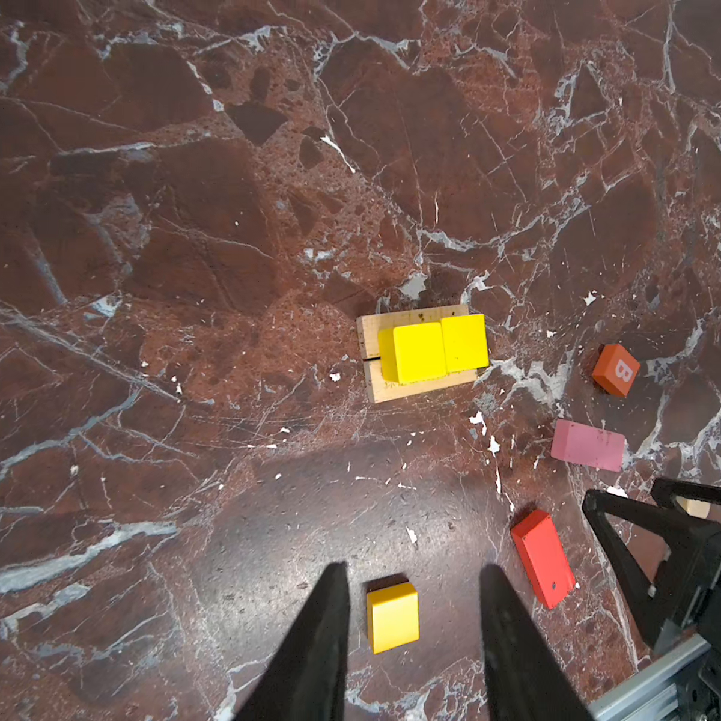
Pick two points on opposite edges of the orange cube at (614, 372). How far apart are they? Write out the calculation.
True span: about 3.5 cm
Endpoints: (606, 390), (625, 350)
Span in the image = sqrt((625 - 606)^2 + (390 - 350)^2) = 44 px
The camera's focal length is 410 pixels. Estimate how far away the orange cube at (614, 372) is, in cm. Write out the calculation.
Depth = focal length * true span / span in the image = 410 * 3.5 / 44 = 32.6 cm
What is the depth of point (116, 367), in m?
0.212
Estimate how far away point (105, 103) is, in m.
0.211
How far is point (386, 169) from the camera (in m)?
0.270
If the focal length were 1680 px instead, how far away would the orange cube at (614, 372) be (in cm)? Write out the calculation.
Depth = focal length * true span / span in the image = 1680 * 3.5 / 44 = 133.6 cm
